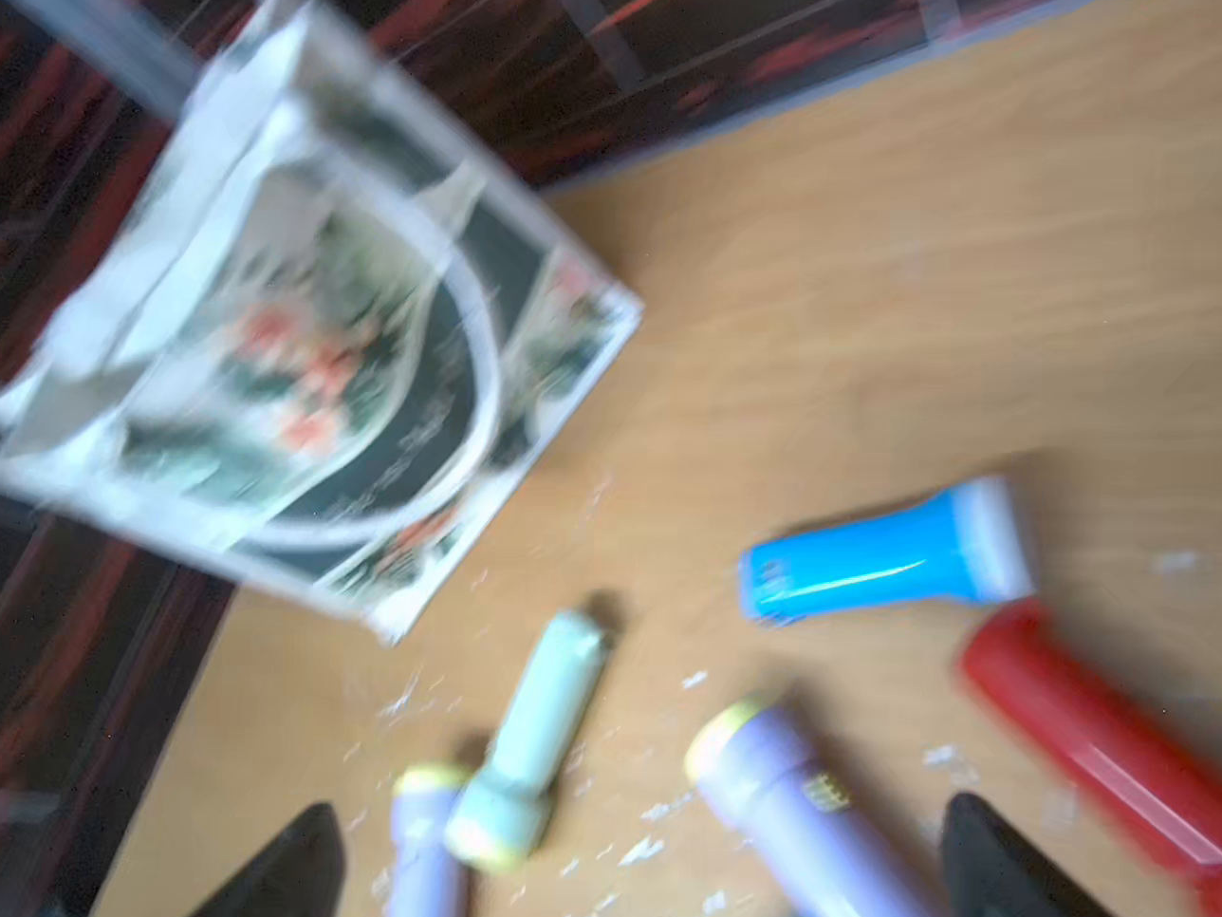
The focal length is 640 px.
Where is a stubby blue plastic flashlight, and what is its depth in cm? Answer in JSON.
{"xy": [869, 567], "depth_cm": 27.1}
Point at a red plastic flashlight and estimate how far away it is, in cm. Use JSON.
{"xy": [1165, 795], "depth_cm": 19.3}
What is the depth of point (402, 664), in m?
0.46
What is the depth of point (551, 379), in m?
0.44
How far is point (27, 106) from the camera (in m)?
0.57
